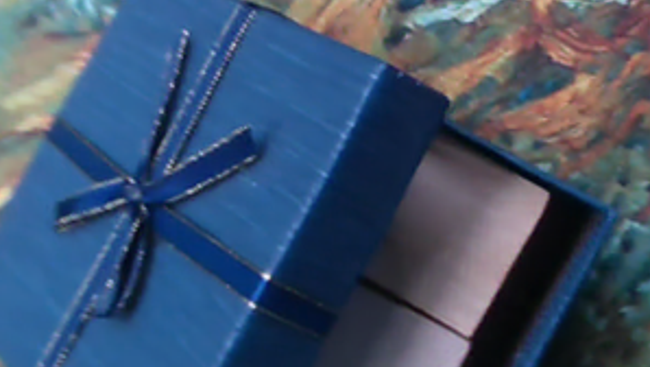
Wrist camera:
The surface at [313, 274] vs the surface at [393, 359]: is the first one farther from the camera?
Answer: No.
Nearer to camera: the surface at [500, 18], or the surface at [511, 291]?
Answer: surface at [511, 291]
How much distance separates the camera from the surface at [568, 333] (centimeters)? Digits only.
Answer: 39.7
